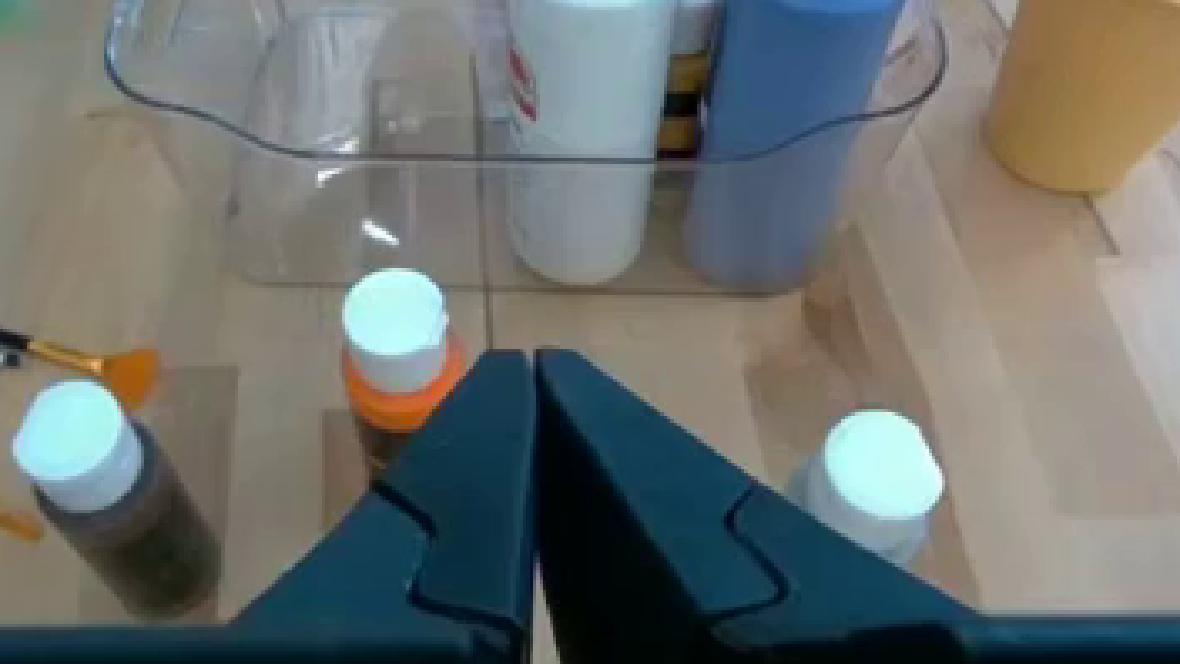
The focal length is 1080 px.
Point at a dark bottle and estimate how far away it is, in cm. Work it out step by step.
Pixel: (112, 498)
Opposite edges: (71, 540), (166, 461)
Apparent span = √((166 - 71)² + (540 - 461)²) = 124 px
Actual span ≈ 3.0 cm
Depth = focal length · actual span / apparent span = 1080 · 3.0 / 124 = 26.1 cm
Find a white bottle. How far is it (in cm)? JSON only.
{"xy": [866, 484], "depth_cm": 24.4}
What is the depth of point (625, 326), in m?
0.387
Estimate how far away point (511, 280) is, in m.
0.402
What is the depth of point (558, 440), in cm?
8.9
